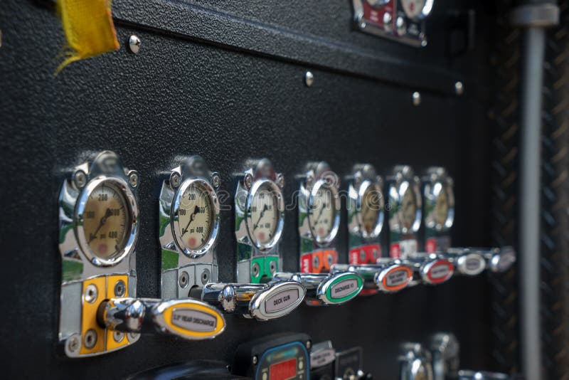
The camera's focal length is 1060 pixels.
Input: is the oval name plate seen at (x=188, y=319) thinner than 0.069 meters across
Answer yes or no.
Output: yes
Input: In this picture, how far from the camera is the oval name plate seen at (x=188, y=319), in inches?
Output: 33.2 inches
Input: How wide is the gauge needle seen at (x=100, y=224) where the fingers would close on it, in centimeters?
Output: 0.4 centimeters
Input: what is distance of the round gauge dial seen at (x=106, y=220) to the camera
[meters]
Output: 0.892 meters
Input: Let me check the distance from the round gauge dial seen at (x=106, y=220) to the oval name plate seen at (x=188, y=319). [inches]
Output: 4.6 inches
